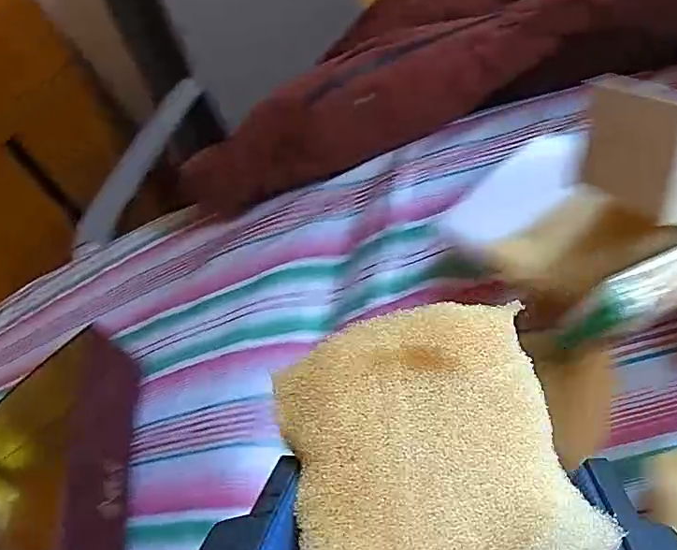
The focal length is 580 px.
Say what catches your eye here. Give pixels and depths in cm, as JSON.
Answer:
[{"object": "yellow sponge", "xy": [436, 495], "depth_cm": 10.0}]

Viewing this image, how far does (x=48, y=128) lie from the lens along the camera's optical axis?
1365 millimetres

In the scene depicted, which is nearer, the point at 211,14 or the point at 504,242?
the point at 504,242

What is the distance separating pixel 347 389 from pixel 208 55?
43.73 inches

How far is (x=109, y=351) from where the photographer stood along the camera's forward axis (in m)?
0.420

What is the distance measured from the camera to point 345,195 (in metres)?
0.452

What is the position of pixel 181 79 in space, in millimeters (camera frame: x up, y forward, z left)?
(449, 1257, 374)

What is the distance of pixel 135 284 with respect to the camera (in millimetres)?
558

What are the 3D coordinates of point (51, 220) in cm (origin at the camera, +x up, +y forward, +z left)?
(14.6, 134.2, 73.6)

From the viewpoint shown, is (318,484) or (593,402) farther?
(593,402)

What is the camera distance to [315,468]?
0.111 metres

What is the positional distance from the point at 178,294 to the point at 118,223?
0.495 metres

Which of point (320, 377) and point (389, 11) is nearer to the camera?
point (320, 377)

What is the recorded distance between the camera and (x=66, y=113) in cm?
142.4

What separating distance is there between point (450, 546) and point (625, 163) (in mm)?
188

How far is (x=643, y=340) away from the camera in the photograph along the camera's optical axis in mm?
241

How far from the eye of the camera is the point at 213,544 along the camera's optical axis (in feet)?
0.290

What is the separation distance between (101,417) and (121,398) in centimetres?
3.1
